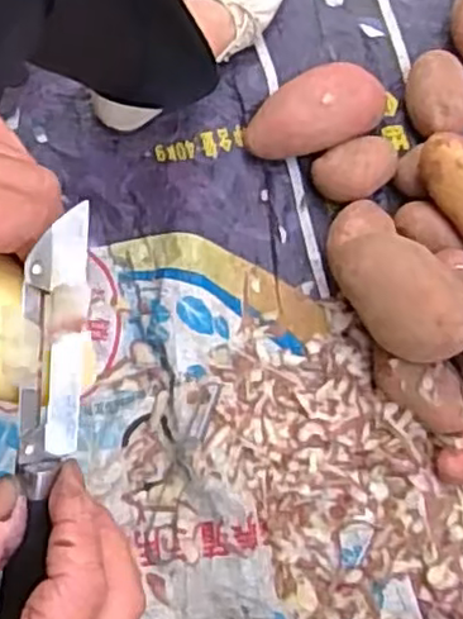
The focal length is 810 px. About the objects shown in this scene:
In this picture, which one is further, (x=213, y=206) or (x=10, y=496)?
(x=213, y=206)

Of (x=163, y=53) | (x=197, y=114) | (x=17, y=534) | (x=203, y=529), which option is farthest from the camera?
(x=197, y=114)

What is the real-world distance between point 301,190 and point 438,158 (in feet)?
0.454

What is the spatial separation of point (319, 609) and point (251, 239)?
1.103 ft

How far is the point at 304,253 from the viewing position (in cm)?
80.0

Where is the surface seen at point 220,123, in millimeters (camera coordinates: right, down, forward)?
(-11, -190, 818)

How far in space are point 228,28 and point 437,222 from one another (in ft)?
0.912

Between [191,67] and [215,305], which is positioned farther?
[215,305]

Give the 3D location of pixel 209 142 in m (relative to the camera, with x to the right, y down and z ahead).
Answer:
(-0.023, -0.170, 0.815)

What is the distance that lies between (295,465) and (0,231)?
0.515 meters

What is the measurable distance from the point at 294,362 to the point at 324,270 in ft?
0.313

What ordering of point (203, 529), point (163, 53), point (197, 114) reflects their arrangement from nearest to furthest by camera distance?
point (163, 53)
point (203, 529)
point (197, 114)

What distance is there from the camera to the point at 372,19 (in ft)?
2.766

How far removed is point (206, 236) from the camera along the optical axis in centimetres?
79.1

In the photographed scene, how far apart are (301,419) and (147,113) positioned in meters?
0.331

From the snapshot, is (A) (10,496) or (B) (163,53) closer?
(A) (10,496)

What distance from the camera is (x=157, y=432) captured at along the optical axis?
0.756m

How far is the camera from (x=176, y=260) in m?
0.775

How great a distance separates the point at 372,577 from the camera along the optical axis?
740 mm

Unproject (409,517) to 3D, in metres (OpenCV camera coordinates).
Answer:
(0.154, 0.178, 0.745)

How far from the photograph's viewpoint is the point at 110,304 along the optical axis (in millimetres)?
772

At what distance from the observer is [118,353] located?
2.523 feet

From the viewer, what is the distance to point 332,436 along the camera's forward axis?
29.85 inches
